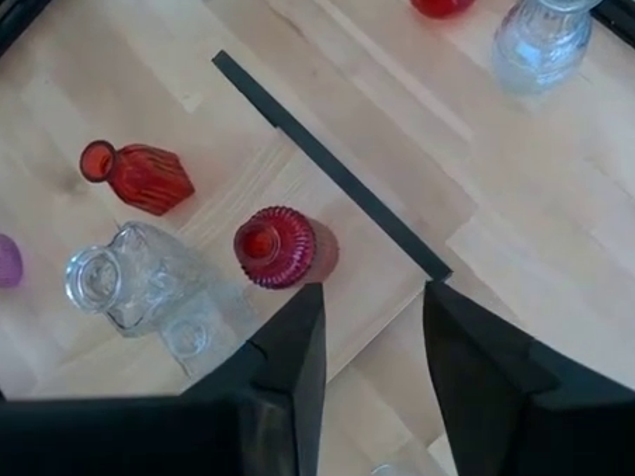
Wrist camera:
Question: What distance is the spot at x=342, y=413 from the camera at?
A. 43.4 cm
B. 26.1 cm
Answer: A

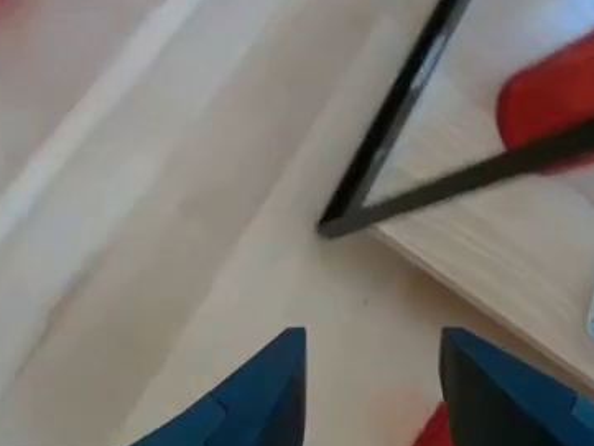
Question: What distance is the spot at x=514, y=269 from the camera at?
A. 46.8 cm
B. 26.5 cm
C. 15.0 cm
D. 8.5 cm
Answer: B

